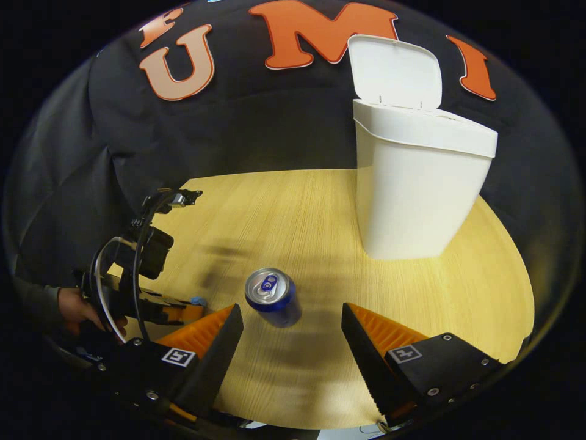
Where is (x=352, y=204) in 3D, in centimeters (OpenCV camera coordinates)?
(14.4, -4.3, 45.5)

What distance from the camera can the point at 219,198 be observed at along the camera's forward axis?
0.560m

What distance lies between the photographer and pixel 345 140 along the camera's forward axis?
1.642 ft

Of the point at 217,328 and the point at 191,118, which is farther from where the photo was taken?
the point at 191,118

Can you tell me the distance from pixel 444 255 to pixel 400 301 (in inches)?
6.05

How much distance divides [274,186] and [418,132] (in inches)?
17.68

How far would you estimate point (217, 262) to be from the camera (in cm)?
36.3

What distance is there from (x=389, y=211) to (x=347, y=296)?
15.9 cm

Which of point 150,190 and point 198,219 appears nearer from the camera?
point 198,219

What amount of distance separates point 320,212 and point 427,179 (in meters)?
0.273

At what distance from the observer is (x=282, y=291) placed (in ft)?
0.647

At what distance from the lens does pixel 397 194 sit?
224 millimetres

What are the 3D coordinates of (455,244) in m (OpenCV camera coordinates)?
(0.350, 0.057, 0.309)

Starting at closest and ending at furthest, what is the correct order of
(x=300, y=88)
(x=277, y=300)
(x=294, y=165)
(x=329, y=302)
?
(x=277, y=300)
(x=329, y=302)
(x=300, y=88)
(x=294, y=165)

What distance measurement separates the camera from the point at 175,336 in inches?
3.23

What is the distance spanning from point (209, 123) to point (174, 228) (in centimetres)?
38.0

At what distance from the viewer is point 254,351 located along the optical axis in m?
0.219

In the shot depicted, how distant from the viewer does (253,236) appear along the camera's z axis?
0.411 meters

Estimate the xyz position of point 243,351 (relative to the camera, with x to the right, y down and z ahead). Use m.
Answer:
(-0.071, 0.218, 0.218)

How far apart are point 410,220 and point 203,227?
1.485 feet

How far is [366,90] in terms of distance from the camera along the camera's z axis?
10.47 inches

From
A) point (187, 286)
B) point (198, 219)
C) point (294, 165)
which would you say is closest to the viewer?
point (187, 286)

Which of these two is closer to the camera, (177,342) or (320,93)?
(177,342)
